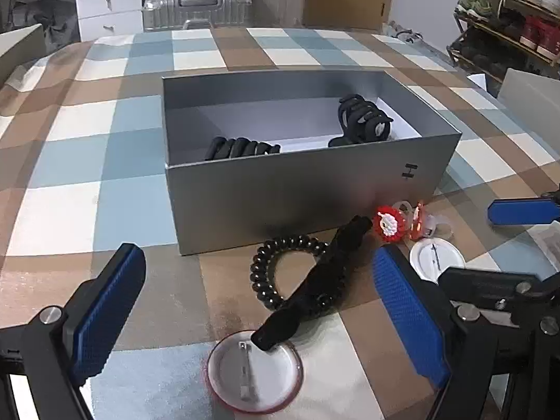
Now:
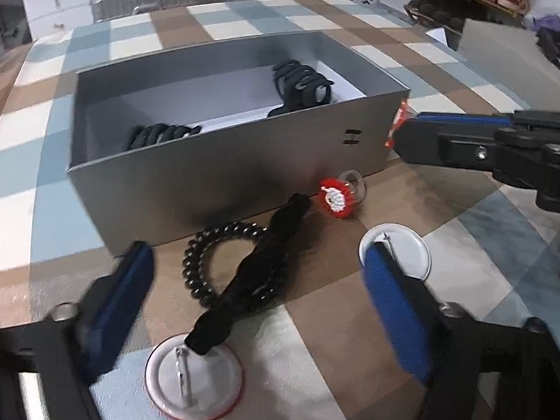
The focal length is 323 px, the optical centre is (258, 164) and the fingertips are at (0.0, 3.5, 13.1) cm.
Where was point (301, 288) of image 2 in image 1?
[354, 299]
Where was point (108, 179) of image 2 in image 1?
[198, 183]
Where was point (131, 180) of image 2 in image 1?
[218, 186]
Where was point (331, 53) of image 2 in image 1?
[392, 92]
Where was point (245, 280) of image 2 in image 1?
[312, 286]
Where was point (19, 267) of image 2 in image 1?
[79, 254]
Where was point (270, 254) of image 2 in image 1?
[334, 265]
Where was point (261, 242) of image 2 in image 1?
[325, 255]
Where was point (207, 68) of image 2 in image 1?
[278, 92]
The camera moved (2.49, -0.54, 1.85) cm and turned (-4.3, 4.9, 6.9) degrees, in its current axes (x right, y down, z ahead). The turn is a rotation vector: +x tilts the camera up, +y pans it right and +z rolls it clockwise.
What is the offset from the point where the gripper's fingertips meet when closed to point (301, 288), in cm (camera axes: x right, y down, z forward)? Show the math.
Match in image 1: (354, 299)
Lens distortion: too large to triangulate
Estimated depth ≈ 14.9 cm
Right of the camera ≈ 2.1 cm
Down from the camera ≈ 6.1 cm
Offset = (right, down, depth) − fingertips = (2.1, 6.1, 14.9) − (0.0, 3.5, 13.1) = (2.1, 2.6, 1.8) cm
Would closing now pinch that exact spot? no
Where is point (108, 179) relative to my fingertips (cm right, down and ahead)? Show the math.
Match in image 1: (198, 183)
Lens distortion: too large to triangulate
Estimated depth ≈ 12.5 cm
Right of the camera ≈ -6.3 cm
Down from the camera ≈ 0.7 cm
Offset = (right, down, depth) − fingertips = (-6.3, 0.7, 12.5) − (0.0, 3.5, 13.1) = (-6.3, -2.8, -0.6) cm
Would closing now pinch that exact spot? no
